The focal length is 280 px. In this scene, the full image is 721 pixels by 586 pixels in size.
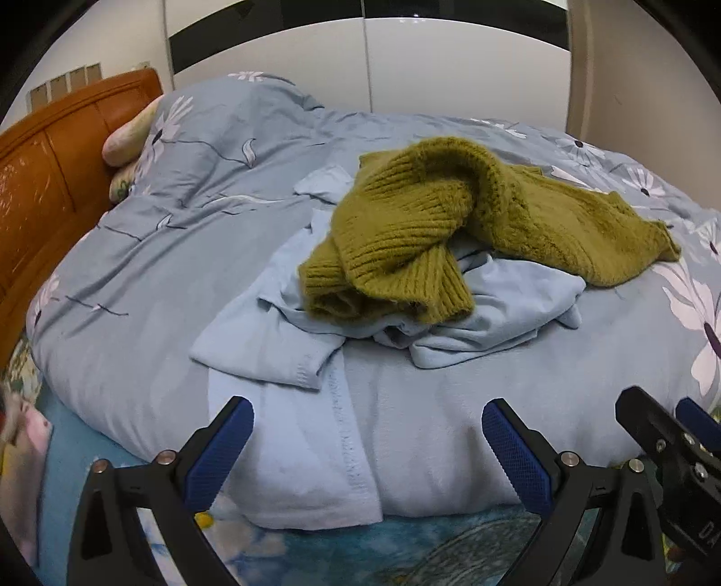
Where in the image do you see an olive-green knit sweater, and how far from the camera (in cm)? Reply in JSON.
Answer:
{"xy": [450, 225], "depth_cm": 14.4}

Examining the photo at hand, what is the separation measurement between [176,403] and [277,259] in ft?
0.455

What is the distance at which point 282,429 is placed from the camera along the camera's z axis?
13.2cm

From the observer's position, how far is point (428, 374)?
145 millimetres

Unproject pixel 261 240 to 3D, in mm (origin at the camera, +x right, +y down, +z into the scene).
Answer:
(-105, -75, 259)

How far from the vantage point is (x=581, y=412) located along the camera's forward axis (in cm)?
11.1

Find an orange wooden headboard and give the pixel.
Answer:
[40, 180]

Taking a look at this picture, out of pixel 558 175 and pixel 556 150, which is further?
pixel 556 150

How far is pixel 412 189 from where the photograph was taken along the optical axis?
0.151 meters

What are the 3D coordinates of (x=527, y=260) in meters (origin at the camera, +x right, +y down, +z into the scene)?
(0.105, -0.036, 0.155)

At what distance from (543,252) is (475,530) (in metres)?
0.176

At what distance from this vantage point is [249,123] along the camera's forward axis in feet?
1.596

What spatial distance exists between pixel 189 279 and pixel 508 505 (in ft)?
1.006

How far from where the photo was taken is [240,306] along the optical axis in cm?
19.1

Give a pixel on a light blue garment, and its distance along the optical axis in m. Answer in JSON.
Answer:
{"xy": [315, 405], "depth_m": 0.139}

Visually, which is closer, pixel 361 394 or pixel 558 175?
pixel 361 394

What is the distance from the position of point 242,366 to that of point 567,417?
0.189 meters

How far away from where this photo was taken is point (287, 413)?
13.7cm

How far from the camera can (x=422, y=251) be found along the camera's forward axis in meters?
0.145

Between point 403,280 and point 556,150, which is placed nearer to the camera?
point 403,280
